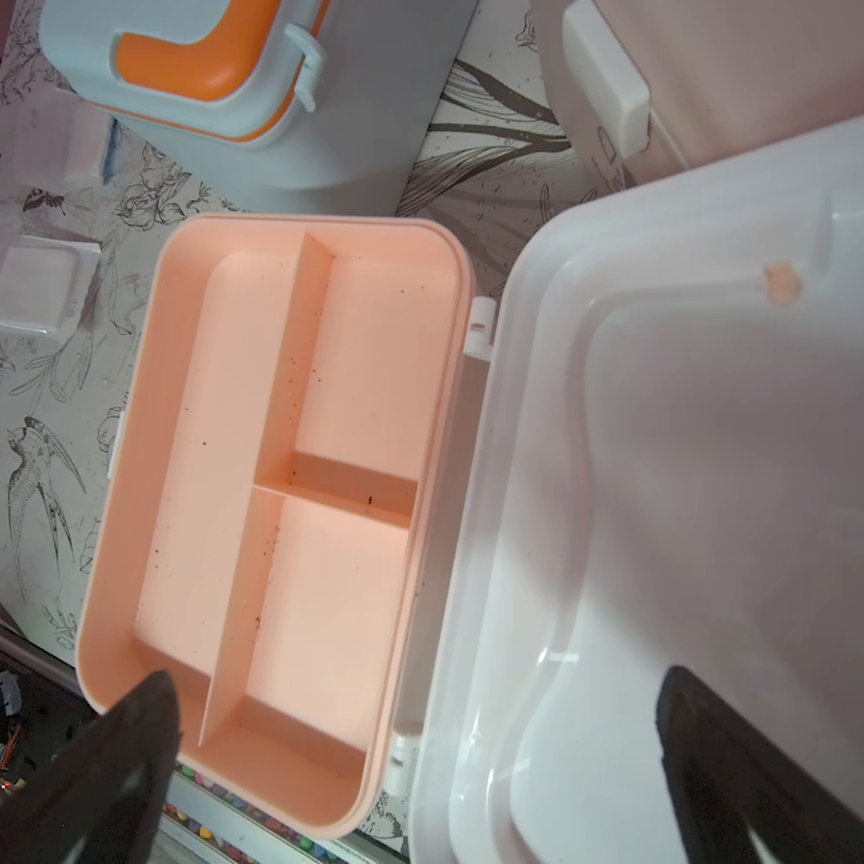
Q1. left or right for the lid at (184, 64)
Return JSON.
A1. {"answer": "left"}

Q2. The peach plastic partitioned tray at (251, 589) sideways from the fingers: how far, in meters? Return JSON. Count right as positive.
A2. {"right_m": -0.072}

Q3. Find the distance between the peach plastic partitioned tray and the camera. Measure in meters. Return JSON.
A3. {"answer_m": 0.211}

Q4. How far above or below the gripper's pointing line does the lid at (184, 64) sit in the in-hand camera, in meters? Return JSON. Count down as positive.
A4. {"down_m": -0.124}

Q5. Looking down the gripper's axis, how far ahead of the tips is the lid at (184, 64), in meters? Return JSON.
A5. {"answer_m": 0.191}

